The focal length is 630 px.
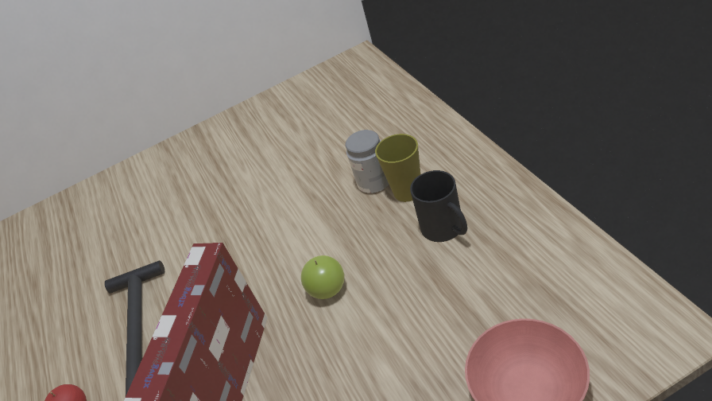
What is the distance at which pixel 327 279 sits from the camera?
40.61 inches

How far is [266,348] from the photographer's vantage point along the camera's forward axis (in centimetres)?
103.4

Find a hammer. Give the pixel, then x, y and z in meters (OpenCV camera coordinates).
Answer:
(133, 311), at (-0.399, 0.199, 1.132)

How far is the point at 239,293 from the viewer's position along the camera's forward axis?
0.985 meters

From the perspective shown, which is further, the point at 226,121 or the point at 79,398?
the point at 226,121

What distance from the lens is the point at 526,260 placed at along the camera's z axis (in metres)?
1.029

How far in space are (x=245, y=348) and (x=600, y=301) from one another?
1.800 feet

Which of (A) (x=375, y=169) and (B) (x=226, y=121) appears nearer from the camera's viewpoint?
(A) (x=375, y=169)

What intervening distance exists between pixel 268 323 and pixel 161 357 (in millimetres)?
273

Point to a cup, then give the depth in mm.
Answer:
(402, 169), 1122 mm

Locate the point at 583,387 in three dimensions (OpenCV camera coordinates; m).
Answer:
(0.294, 0.241, 0.814)

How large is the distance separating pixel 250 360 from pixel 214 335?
0.408ft

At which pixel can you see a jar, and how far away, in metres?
(365, 161), 1.168 metres

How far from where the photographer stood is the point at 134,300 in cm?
115.2

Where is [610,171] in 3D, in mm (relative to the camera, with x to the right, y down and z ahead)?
(932, -106, 2306)

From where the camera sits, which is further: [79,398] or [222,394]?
[79,398]

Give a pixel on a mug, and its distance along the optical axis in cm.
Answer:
(440, 212), 105.0 cm

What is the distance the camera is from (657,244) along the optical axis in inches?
80.12

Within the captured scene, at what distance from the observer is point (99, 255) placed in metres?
1.305

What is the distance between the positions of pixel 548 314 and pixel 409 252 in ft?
0.859

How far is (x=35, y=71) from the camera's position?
1.332m
